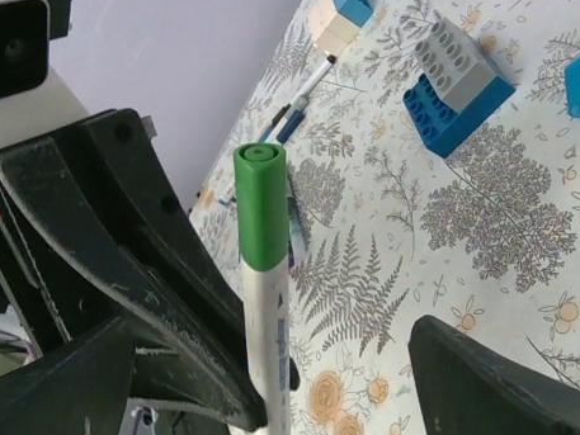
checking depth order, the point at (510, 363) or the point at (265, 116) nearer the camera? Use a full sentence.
Comparing how far the point at (510, 363) and the point at (265, 116) are from the camera, the nearer is the point at (510, 363).
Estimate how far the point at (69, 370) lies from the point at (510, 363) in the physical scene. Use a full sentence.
The distance separating the point at (510, 363) and the point at (69, 370) is roughly 83 mm.
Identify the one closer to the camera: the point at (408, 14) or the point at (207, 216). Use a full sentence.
Of the point at (408, 14) and the point at (207, 216), nearest the camera position is the point at (408, 14).
